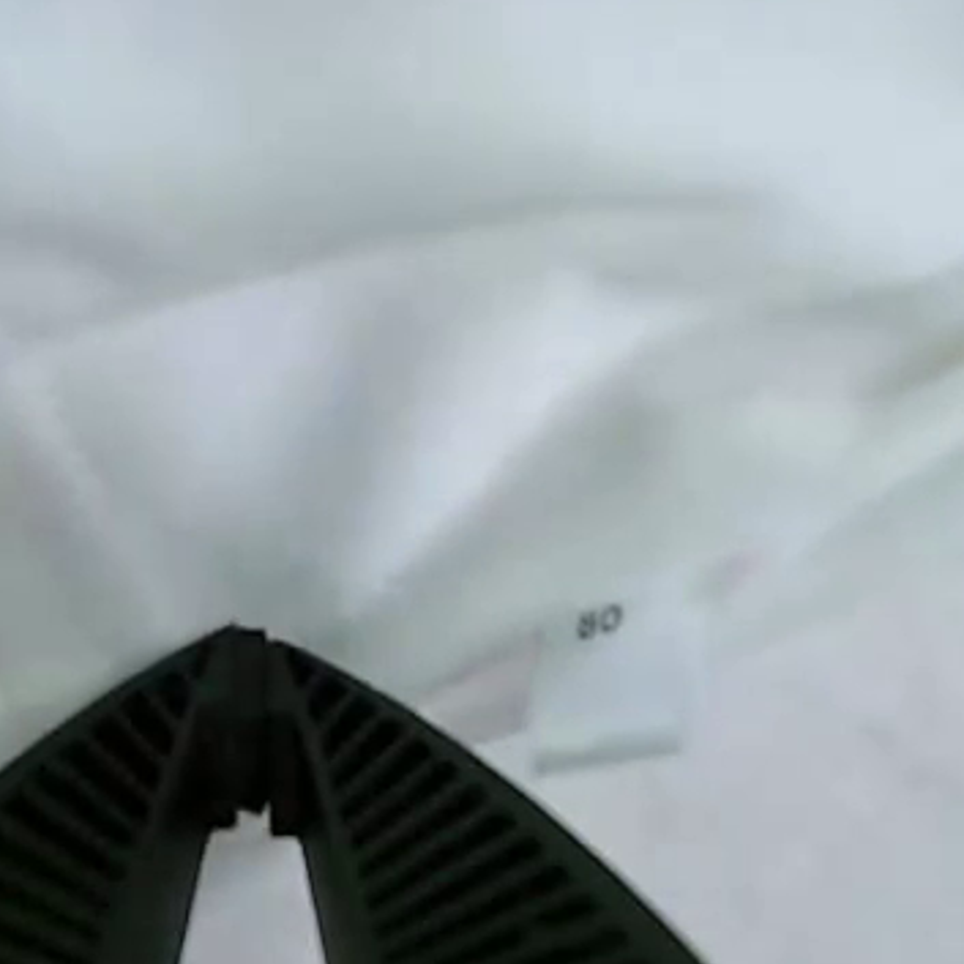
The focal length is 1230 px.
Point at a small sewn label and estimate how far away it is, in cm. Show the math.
Location: (621, 664)
Edges: (534, 691), (699, 668)
Span in the image = sqrt((699 - 534)^2 + (691 - 668)^2) = 167 px
True span ≈ 1.9 cm
Depth = focal length * true span / span in the image = 1230 * 1.9 / 167 = 14.0 cm
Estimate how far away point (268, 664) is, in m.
0.133
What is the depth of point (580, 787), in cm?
14.3
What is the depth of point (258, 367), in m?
0.131
